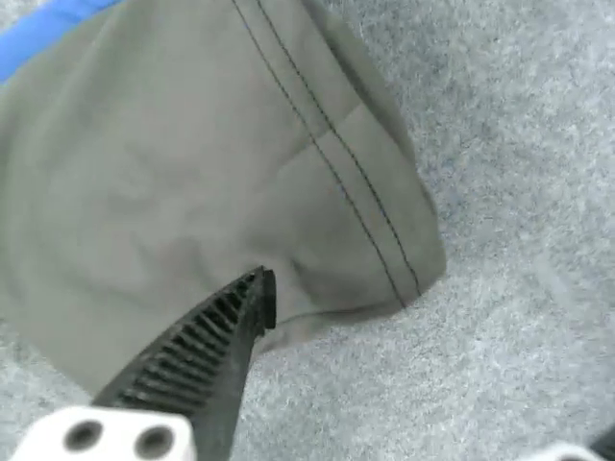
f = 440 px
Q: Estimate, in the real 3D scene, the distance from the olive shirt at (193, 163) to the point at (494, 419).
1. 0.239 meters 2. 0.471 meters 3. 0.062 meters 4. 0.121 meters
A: 1
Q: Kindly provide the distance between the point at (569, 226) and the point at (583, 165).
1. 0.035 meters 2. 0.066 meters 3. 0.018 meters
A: 1
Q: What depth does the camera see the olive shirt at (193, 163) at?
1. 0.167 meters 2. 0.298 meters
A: 1
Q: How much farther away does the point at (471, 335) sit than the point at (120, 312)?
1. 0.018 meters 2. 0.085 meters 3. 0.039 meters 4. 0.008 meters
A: 2
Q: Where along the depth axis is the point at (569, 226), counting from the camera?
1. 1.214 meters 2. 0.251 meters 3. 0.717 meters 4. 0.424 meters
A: 2
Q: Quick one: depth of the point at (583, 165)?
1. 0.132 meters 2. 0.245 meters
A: 2
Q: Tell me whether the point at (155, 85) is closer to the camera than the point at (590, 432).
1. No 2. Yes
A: 2
